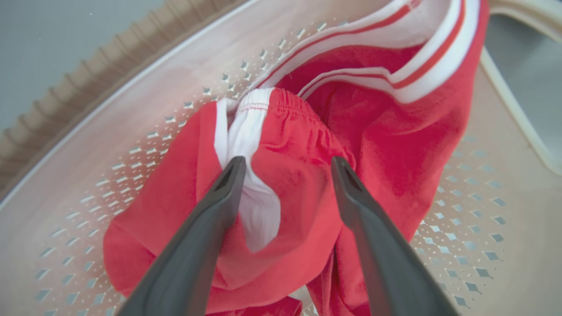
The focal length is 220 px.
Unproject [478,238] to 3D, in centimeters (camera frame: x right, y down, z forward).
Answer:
(14.0, 6.3, 14.7)

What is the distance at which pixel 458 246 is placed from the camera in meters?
0.158

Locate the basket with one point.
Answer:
(88, 153)

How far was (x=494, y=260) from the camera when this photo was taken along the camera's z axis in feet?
0.447

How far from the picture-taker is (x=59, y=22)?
16.0 cm

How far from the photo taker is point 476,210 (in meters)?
0.152

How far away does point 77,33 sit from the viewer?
0.156m

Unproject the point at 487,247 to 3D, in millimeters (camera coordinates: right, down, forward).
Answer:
(141, 67, 142)

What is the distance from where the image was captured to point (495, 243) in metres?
0.138

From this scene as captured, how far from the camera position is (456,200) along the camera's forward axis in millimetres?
165

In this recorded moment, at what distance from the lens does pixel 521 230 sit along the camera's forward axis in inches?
4.97
